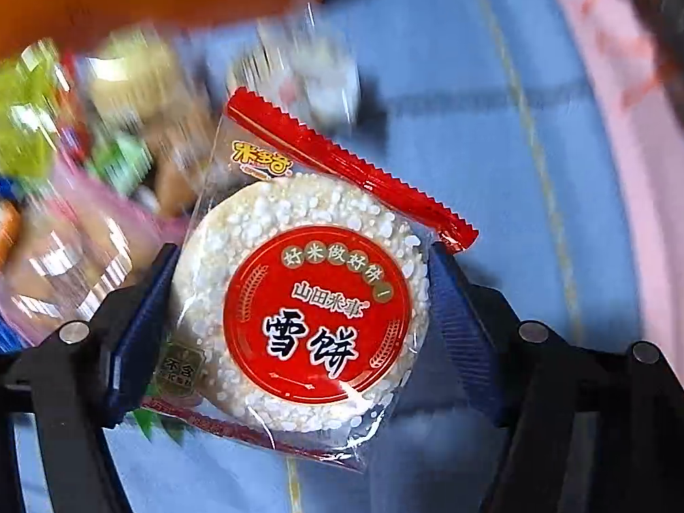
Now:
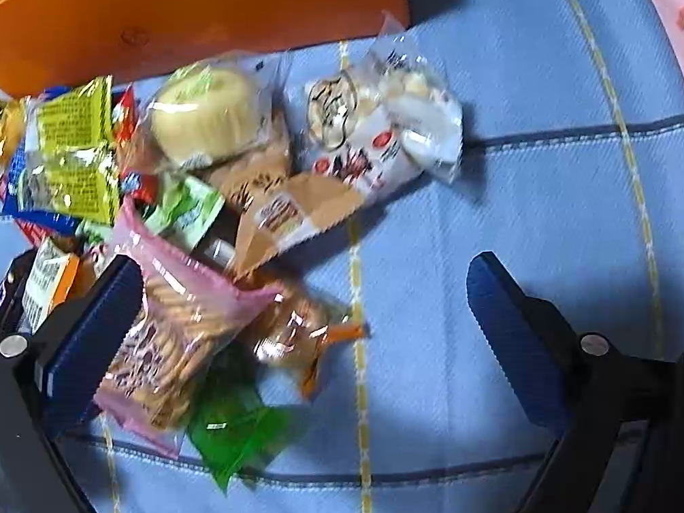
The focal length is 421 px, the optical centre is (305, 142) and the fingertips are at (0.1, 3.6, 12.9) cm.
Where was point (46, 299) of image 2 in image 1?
out of view
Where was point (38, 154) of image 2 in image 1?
out of view
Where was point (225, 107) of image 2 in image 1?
[153, 70]
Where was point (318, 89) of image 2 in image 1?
[237, 56]
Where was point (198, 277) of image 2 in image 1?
[129, 218]
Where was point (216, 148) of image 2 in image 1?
[144, 106]
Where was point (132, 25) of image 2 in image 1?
[76, 3]
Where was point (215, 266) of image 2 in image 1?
[143, 208]
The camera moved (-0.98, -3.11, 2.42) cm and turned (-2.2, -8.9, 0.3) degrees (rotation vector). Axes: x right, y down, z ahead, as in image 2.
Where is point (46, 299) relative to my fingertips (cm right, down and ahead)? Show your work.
Same point in image 1: out of view, so can't triangulate
Depth ≈ 18.7 cm
Right of the camera ≈ -14.2 cm
Down from the camera ≈ 8.6 cm
Offset = (right, down, depth) − fingertips = (-14.2, 8.6, 18.7) − (0.1, 3.6, 12.9) = (-14.3, 5.0, 5.8) cm
Would the fingertips close on that exact spot? no
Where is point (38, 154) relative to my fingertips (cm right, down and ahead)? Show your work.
Same point in image 1: out of view, so can't triangulate
Depth ≈ 21.9 cm
Right of the camera ≈ -16.3 cm
Down from the camera ≈ 0.7 cm
Offset = (right, down, depth) − fingertips = (-16.3, 0.7, 21.9) − (0.1, 3.6, 12.9) = (-16.4, -2.9, 9.0) cm
Would the fingertips close on that exact spot? no
